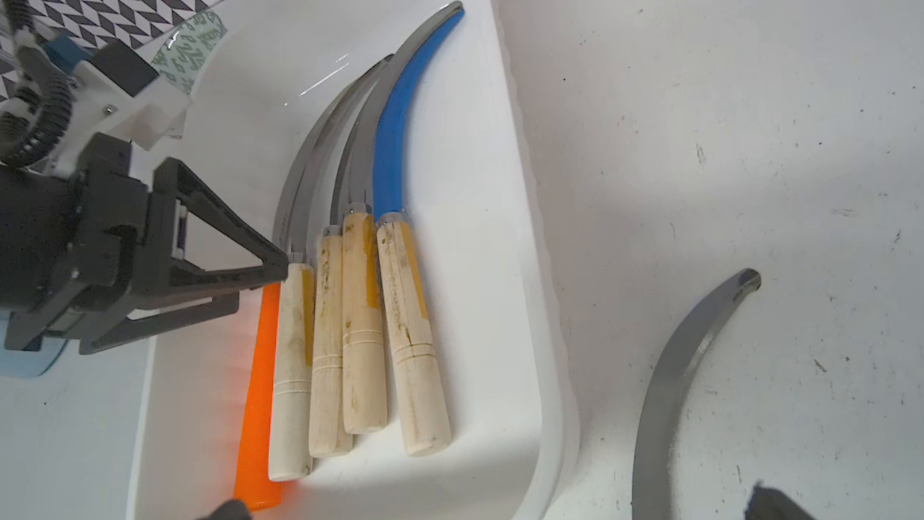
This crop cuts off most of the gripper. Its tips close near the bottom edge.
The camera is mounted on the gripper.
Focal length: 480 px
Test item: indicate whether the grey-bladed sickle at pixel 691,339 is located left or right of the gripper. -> To reach the grey-bladed sickle at pixel 691,339, the hand has to go right.
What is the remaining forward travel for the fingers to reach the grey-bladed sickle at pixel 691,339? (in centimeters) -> Looking down the gripper's axis, the fingertips are behind the grey-bladed sickle at pixel 691,339 by 11.1 cm.
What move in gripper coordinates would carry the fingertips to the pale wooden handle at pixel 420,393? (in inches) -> In the end effector's own frame, reaching the pale wooden handle at pixel 420,393 takes a move of 0.9 in to the left, 3.5 in down and 4.9 in forward.
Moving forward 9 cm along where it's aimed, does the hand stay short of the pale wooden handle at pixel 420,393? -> Yes
